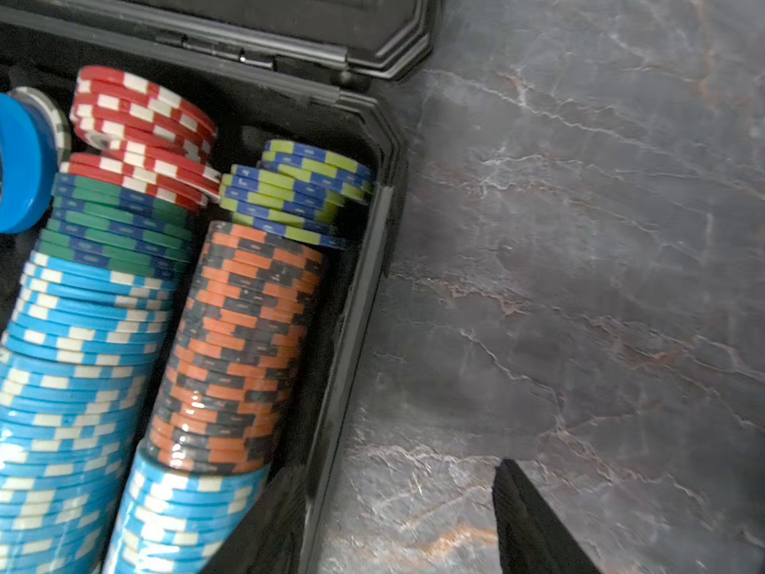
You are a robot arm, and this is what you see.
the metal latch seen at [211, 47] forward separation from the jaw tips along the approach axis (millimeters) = 76
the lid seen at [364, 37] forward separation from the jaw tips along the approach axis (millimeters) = 76
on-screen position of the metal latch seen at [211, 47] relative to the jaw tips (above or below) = above
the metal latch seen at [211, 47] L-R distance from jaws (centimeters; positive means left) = +6.4
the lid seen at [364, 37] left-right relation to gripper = left
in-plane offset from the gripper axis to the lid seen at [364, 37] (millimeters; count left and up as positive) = (+12, +109)
